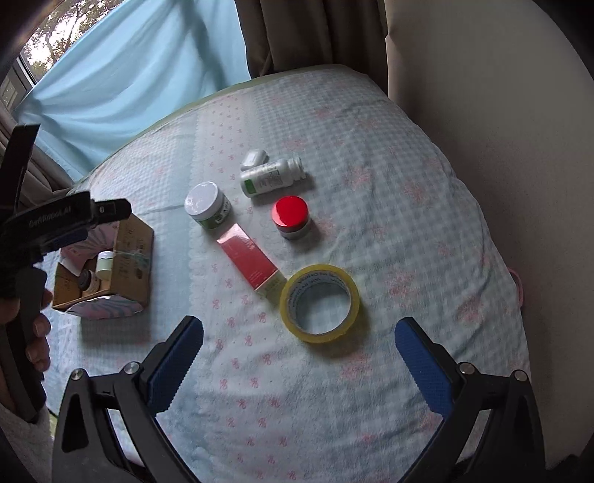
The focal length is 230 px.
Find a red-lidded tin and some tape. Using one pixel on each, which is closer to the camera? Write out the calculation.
Red-lidded tin: at (289, 213), depth ≈ 31.6 cm
Tape: at (308, 277), depth ≈ 28.3 cm
Comparison: 28.3 < 31.6
Closer: tape
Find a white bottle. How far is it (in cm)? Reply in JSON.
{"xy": [264, 178], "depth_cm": 35.0}
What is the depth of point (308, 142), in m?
0.41
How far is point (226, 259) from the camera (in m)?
0.35
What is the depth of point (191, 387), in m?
0.28
